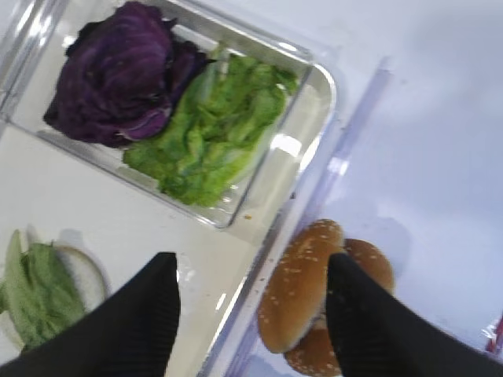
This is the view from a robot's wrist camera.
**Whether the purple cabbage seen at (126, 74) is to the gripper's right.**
No

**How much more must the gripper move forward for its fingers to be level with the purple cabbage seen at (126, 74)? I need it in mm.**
~191 mm

